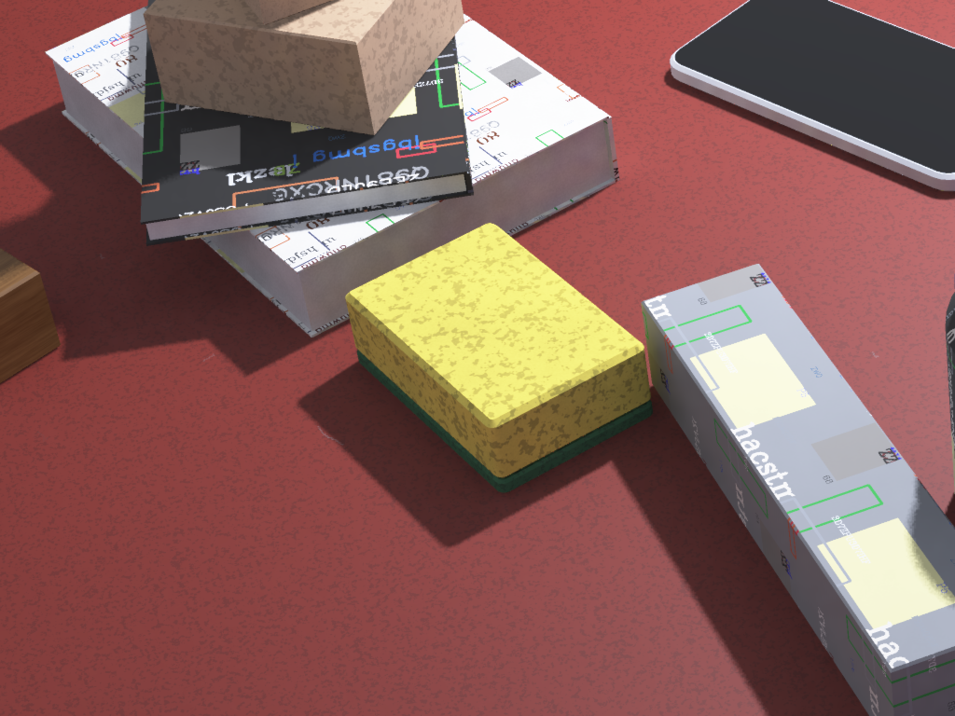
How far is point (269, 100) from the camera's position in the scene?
1.142 m

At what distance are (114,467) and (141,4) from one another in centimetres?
31.2

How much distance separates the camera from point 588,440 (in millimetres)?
1033

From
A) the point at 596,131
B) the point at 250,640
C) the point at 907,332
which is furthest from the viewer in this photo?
the point at 596,131

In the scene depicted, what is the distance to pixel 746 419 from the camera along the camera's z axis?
978mm

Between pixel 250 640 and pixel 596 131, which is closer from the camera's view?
pixel 250 640

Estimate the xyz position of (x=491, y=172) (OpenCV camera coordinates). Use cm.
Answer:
(0.5, -6.9, 112.0)

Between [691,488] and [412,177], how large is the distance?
0.173 meters

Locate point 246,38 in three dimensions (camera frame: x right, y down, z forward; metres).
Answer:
(-0.086, -0.119, 1.127)

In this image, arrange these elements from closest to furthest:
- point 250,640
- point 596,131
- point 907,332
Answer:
point 250,640
point 907,332
point 596,131

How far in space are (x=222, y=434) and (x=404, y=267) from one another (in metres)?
0.088

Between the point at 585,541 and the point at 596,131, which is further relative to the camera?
the point at 596,131

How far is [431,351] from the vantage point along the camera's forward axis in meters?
1.039

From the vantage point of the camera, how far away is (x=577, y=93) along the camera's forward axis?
1.154m

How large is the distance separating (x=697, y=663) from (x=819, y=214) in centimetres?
23.6

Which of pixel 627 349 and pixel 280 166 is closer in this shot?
pixel 627 349

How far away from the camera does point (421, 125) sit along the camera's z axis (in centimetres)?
113.1

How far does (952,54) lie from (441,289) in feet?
0.807

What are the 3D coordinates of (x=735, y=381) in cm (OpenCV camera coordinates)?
(8.5, 0.8, 99.4)

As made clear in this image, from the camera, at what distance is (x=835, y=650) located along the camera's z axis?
934mm

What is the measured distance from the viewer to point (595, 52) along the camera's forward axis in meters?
1.229

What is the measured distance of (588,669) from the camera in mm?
953

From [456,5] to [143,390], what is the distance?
7.93 inches
